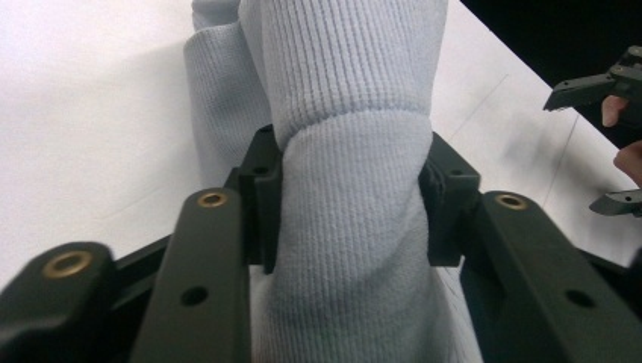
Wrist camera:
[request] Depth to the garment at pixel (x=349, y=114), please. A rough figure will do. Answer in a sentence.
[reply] The depth is 75 millimeters.
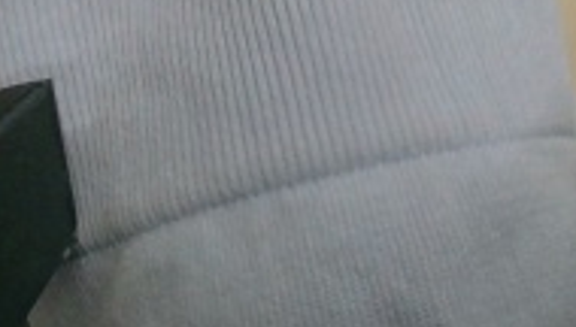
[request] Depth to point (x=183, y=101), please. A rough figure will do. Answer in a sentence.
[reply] The depth is 88 millimeters.
